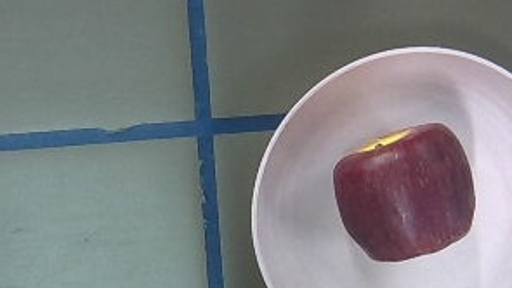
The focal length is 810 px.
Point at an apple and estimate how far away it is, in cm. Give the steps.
Position in the image: (403, 186)
Edges: (340, 216), (470, 173)
Apparent span = √((470 − 340)² + (216 − 173)²) = 137 px
Physical span ≈ 7.3 cm
Depth = focal length × physical span ÷ apparent span = 810 × 7.3 ÷ 137 = 43.2 cm
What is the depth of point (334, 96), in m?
0.47
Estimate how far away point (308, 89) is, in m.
0.49
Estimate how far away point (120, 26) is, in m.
0.48
